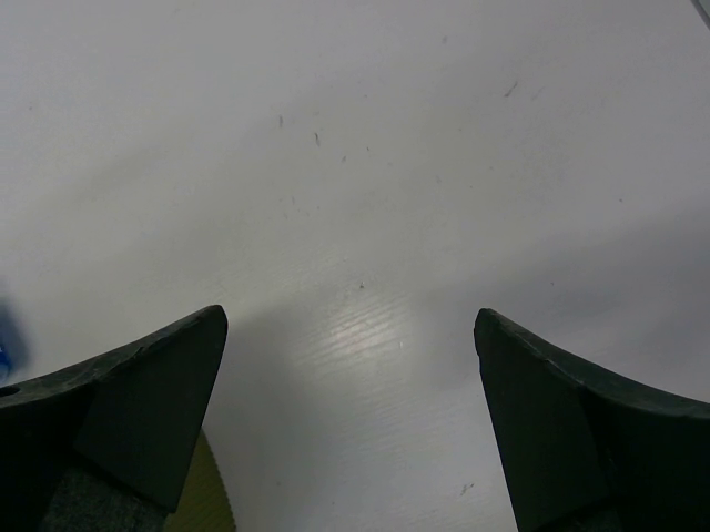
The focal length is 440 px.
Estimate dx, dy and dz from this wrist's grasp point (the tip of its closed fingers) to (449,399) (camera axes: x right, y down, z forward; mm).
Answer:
(64, 75, 149)

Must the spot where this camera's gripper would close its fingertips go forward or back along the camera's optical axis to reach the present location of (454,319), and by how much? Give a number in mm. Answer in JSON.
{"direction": "forward", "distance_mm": 153}

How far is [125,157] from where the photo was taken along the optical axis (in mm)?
385

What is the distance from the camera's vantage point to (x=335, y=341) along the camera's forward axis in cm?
32.2

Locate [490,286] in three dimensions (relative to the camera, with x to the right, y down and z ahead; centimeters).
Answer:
(8.6, 1.6, 29.8)

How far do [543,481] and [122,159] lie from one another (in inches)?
16.26

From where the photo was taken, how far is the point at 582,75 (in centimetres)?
29.3

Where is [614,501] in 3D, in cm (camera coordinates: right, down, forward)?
(3.9, 3.7, 6.7)

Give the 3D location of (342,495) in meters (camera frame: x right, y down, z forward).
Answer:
(-0.016, 0.168, 0.312)

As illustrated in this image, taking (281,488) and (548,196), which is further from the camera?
(281,488)

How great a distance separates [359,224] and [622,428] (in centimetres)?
27.0

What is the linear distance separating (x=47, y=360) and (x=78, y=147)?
0.646ft

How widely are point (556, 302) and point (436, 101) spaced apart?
0.165m

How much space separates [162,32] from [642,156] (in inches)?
15.81

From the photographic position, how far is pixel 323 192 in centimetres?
33.4

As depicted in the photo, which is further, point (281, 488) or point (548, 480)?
point (281, 488)

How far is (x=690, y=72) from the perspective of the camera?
27.7 centimetres

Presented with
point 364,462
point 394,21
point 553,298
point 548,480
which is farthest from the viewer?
point 394,21

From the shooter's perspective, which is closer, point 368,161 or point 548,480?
point 548,480

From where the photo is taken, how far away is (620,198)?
0.281 m

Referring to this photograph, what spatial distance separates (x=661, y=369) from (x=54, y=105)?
1.797 ft

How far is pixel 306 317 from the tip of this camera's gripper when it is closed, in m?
0.186

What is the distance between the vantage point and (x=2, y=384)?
15.72 inches

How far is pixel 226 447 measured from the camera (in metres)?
0.338

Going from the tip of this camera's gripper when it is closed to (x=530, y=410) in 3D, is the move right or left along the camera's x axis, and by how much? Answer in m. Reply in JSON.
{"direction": "right", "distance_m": 0.044}

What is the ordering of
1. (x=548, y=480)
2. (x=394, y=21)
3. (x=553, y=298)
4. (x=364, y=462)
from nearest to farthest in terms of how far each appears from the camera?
1. (x=548, y=480)
2. (x=553, y=298)
3. (x=364, y=462)
4. (x=394, y=21)

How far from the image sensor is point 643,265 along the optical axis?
274 millimetres
